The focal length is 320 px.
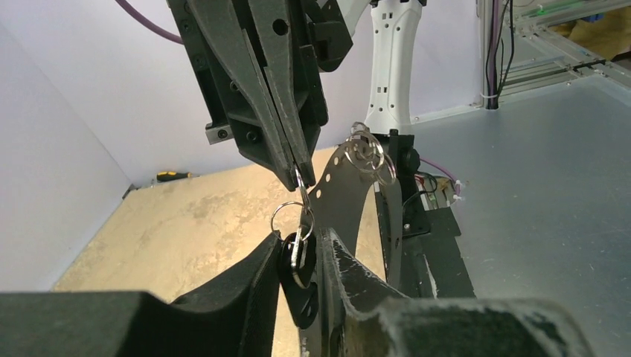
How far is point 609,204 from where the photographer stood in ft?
1.53

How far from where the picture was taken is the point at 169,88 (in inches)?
31.36

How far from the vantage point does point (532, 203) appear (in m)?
0.50

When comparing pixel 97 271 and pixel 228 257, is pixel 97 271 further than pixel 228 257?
Yes

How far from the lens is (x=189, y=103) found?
81.7 centimetres

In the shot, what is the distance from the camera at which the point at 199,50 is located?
17.6 cm

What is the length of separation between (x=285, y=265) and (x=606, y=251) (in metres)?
0.48

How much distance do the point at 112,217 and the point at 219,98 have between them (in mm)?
829

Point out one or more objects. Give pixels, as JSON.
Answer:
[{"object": "dark key", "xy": [301, 294]}, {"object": "thin metal link", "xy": [304, 199]}, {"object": "keyring", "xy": [298, 250]}]

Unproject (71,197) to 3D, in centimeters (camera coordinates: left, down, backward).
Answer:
(62.5, 4.1, -79.4)

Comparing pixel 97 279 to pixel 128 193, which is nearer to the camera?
pixel 97 279

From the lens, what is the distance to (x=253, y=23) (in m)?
0.16

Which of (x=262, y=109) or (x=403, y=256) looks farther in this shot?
(x=403, y=256)

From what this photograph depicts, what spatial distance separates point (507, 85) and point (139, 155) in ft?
3.35

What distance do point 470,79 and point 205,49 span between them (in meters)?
0.72

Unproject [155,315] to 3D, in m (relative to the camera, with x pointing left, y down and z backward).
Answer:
(0.021, 0.017, -0.040)

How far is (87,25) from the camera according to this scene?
71.2cm

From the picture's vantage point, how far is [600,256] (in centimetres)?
41.0
